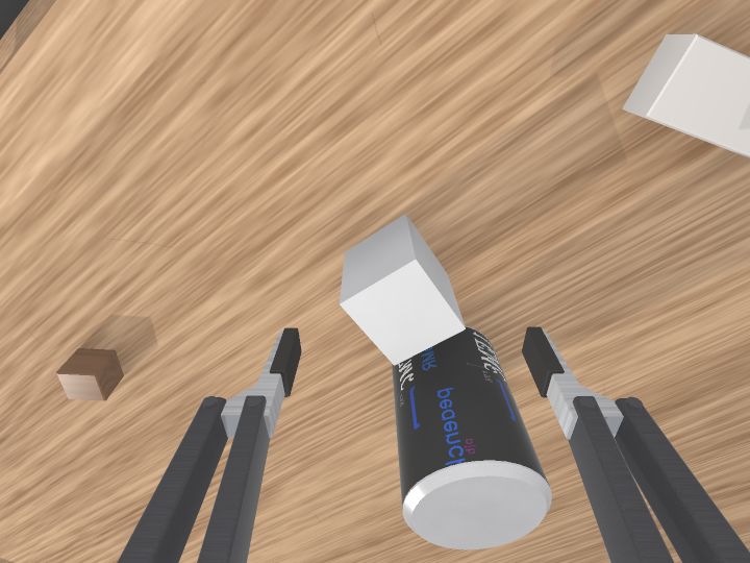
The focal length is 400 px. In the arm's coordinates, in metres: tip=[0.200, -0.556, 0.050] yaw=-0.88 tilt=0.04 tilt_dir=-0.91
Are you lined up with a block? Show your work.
Block: at (399, 292)
Going straight down, the gripper lands at: (406, 305)
Offset right in the image ≈ -0.003 m
Offset up in the image ≈ 0.008 m
Image right, in the arm's axes = (cos(yaw), sin(yaw)) = (cos(-0.88), sin(-0.88)) = (0.637, -0.771)
Image up, in the arm's axes = (-sin(yaw), cos(yaw)) = (0.771, 0.637)
Move = offset right · image right + offset up · image up = -0.003 · (0.637, -0.771) + 0.008 · (0.771, 0.637) = (0.004, 0.007) m
Goal = tip + move = (0.200, -0.556) + (0.004, 0.007) = (0.204, -0.549) m
Length of the move = √(0.004² + 0.007²) = 0.008 m
Lined up (within 0.02 m)? 0.008 < 0.02, so yes
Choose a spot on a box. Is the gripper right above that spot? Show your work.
Box: at (697, 91)
Going straight down, the gripper lands at: (406, 305)
Offset right in the image ≈ 0.132 m
Offset up in the image ≈ 0.088 m
Image right, in the arm's axes = (cos(yaw), sin(yaw)) = (cos(-0.88), sin(-0.88)) = (0.637, -0.771)
Image up, in the arm's axes = (-sin(yaw), cos(yaw)) = (0.771, 0.637)
Move = offset right · image right + offset up · image up = 0.132 · (0.637, -0.771) + 0.088 · (0.771, 0.637) = (0.152, -0.046) m
Goal = tip + move = (0.200, -0.556) + (0.152, -0.046) = (0.352, -0.602) m
Length of the move = √(0.152² + (-0.046)²) = 0.159 m
Lined up (within 0.02 m)? 0.159 ≥ 0.02, so no
